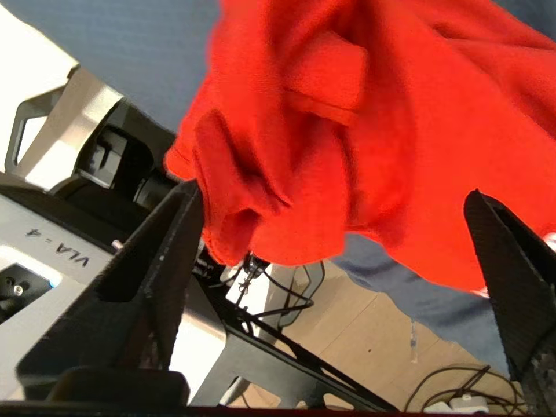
Pick the nearer of the surface at column 277, row 49 and the surface at column 42, row 269.
Answer: In the depth comparison of the surface at column 277, row 49 and the surface at column 42, row 269, the closer one is the surface at column 277, row 49.
I need to know which of the garment at column 395, row 145 and the surface at column 540, row 394 is farther from the camera.
Answer: Between the garment at column 395, row 145 and the surface at column 540, row 394, the one lying at greater depth is the garment at column 395, row 145.
How far from the camera would you say the surface at column 161, row 272 is?
Answer: The depth of the surface at column 161, row 272 is 8.5 centimetres.
